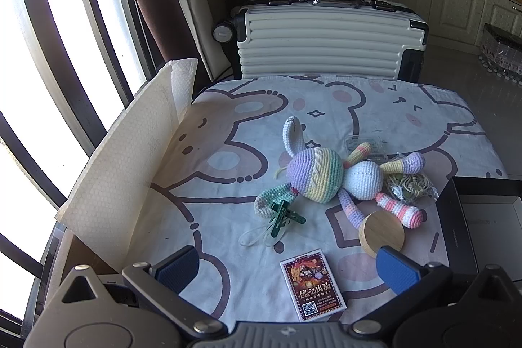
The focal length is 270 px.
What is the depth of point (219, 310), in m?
0.328
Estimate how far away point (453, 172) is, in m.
0.425
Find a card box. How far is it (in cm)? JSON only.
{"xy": [312, 285], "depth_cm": 33.2}
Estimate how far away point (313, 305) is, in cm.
31.7
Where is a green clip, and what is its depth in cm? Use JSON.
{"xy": [286, 216], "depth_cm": 39.5}
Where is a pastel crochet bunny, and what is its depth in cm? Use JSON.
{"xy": [324, 177], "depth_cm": 38.7}
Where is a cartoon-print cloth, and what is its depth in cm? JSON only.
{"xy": [252, 110], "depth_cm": 57.8}
